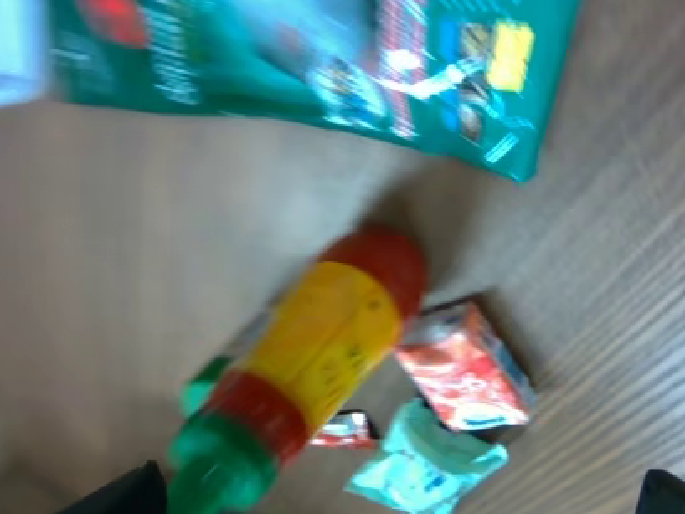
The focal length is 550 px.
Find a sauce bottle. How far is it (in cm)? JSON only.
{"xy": [344, 312], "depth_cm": 23.7}
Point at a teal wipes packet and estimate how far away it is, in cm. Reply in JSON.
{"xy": [422, 71], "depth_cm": 21.3}
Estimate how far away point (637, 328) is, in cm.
26.7
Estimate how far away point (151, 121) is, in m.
0.327
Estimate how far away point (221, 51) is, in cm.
25.5
